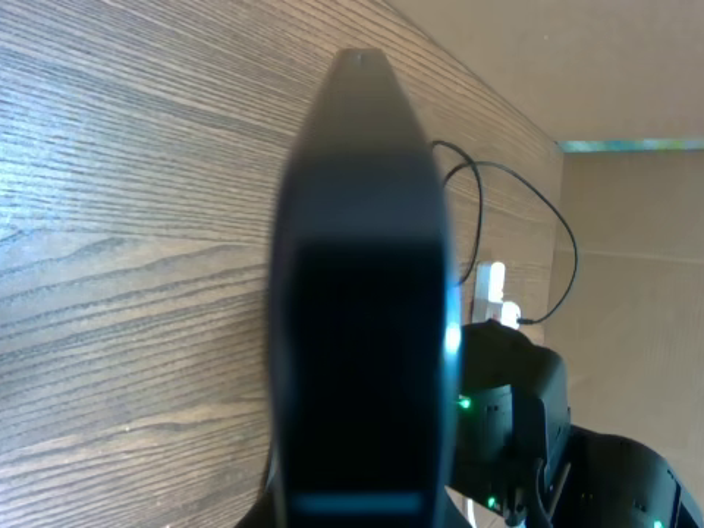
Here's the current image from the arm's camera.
distance from the spot at x=145, y=360 to the spot at x=65, y=72? I need it in centimeters.
Answer:
Roughly 17.8 centimetres
Estimate the real-world distance between the spot at x=233, y=74 and the spot at x=66, y=345. I need it in centimeters.
Answer:
Roughly 21.4 centimetres
How far off is the spot at x=65, y=72 from whoever took this picture? I need it in centimeters.
Answer:
Roughly 26.4 centimetres
The spot at x=245, y=201 or the spot at x=145, y=360: which one is farther away from the camera?
Answer:
The spot at x=245, y=201
Estimate how far from the lens the spot at x=233, y=74 is. I need it in centimeters.
Answer:
Roughly 34.9 centimetres
i need the depth for the spot at x=178, y=220
I need it in centimeters.
Answer:
Roughly 32.5 centimetres
How far off is the spot at x=178, y=220 from the spot at x=245, y=201? I need it in centimeters.
Answer:
Roughly 5.9 centimetres
